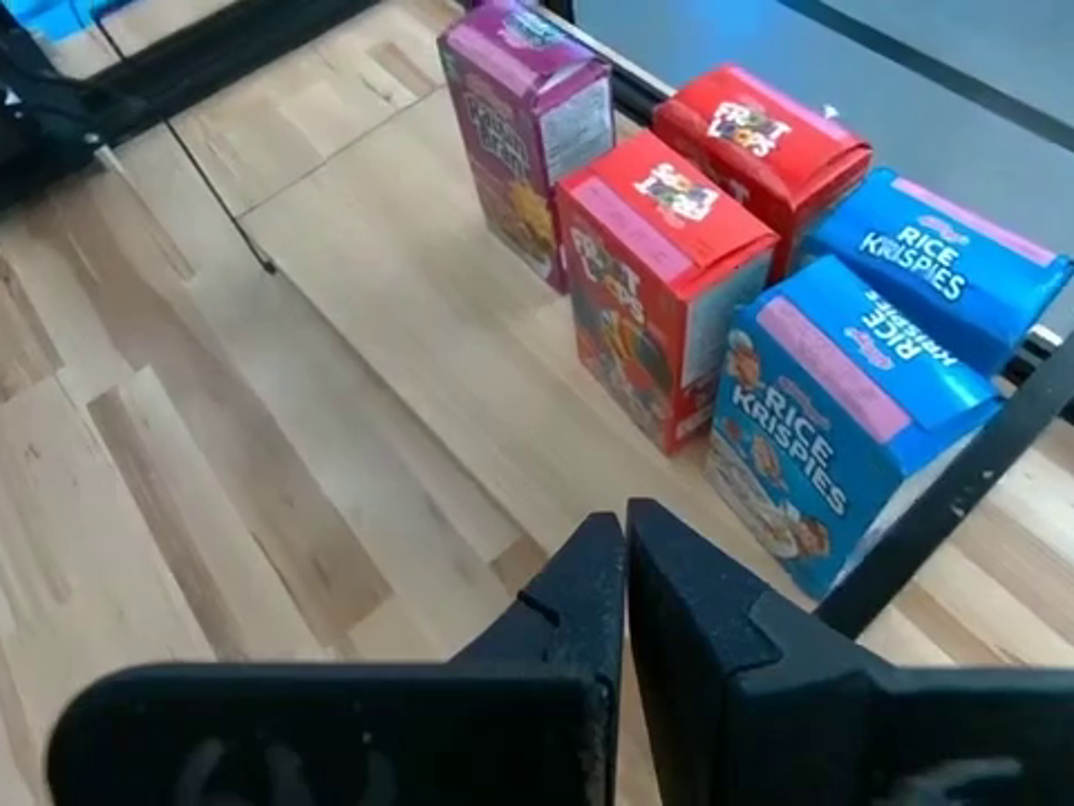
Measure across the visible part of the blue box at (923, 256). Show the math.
Actual span ≈ 6.9 cm
Opposite edges: (838, 208), (1036, 321)
Span in pixels = √((1036 − 838)² + (321 − 208)²) = 228 px
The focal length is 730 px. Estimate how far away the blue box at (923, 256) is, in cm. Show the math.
Distance from the camera = focal length × actual span ÷ span in pixels = 730 × 6.9 ÷ 228 = 22.1 cm
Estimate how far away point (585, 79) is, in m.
0.30
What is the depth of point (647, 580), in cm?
8.5
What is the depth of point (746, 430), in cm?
26.9
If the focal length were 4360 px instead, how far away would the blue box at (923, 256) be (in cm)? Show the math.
Distance from the camera = focal length × actual span ÷ span in pixels = 4360 × 6.9 ÷ 228 = 131.9 cm
